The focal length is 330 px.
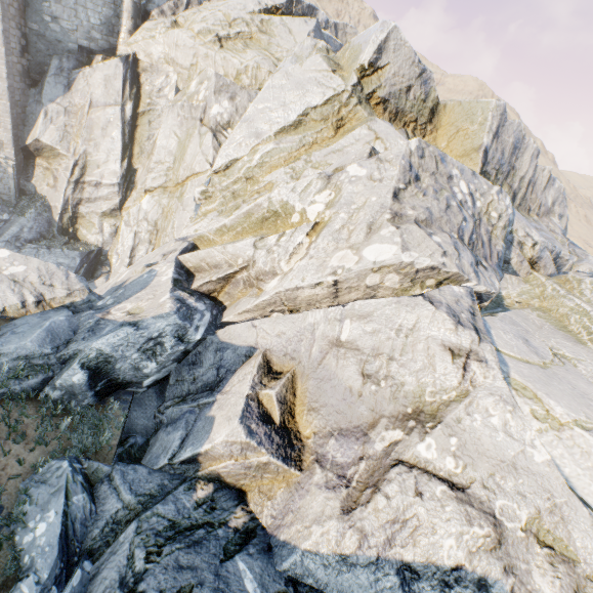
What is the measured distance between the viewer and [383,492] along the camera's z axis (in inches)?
172

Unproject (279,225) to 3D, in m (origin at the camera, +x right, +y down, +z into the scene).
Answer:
(-0.53, -2.16, 10.09)

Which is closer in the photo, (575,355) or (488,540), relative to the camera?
(488,540)

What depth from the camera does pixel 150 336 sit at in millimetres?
7763

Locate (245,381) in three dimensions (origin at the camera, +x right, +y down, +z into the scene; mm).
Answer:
(-1044, 1742, 6684)

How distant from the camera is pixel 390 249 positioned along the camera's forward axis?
733 cm

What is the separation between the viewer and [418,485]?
4.32 metres

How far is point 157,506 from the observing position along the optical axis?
5.21 m

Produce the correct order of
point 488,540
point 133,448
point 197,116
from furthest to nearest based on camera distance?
point 197,116 → point 133,448 → point 488,540

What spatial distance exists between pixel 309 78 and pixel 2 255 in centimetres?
1478

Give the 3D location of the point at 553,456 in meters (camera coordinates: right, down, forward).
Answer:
(4.86, 3.02, 6.06)

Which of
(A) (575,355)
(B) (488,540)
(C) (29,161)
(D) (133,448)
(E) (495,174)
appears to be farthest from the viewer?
(C) (29,161)

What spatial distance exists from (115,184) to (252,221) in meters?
16.9

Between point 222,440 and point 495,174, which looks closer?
point 222,440

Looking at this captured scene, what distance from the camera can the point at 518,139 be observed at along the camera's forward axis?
1741 cm

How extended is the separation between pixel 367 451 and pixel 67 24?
3256 centimetres

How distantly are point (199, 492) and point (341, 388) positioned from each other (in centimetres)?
303

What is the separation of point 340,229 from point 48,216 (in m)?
24.2

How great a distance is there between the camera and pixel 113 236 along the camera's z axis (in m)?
22.9

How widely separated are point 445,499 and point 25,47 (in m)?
34.0

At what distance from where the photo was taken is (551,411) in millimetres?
6504

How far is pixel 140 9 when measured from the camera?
77.3 ft

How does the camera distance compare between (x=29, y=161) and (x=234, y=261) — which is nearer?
(x=234, y=261)
